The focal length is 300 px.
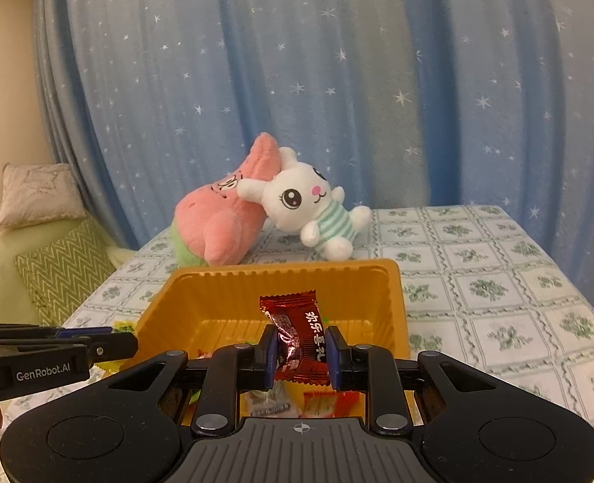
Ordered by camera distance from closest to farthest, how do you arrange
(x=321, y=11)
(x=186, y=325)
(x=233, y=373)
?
(x=233, y=373) → (x=186, y=325) → (x=321, y=11)

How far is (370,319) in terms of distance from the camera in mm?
327

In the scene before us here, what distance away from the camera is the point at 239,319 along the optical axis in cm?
37.0

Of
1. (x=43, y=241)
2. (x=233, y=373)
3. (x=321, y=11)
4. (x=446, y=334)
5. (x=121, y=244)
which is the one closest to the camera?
(x=233, y=373)

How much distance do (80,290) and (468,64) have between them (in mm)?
1394

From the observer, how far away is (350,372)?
0.291 ft

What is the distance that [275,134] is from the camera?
73.1cm

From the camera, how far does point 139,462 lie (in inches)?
1.53

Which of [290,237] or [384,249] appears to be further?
[290,237]

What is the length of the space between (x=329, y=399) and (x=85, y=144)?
1384mm

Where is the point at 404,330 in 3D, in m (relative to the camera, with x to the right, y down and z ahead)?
(0.087, 0.072, 0.232)

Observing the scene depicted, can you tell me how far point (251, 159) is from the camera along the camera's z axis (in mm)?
461

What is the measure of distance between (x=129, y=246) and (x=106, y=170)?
0.371 metres

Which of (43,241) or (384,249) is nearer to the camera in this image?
(384,249)

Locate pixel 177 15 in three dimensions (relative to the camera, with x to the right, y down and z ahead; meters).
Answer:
(-0.340, -0.648, 0.651)

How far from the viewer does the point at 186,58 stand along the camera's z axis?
71.7 centimetres

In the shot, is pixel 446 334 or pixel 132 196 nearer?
pixel 446 334

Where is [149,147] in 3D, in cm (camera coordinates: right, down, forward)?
(-50.9, -33.2, 94.5)

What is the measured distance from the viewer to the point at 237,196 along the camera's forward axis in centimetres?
45.9

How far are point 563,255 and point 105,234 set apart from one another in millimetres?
1678

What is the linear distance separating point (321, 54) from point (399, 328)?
62.3 centimetres

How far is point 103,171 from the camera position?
1145 millimetres

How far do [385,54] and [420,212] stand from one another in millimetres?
323
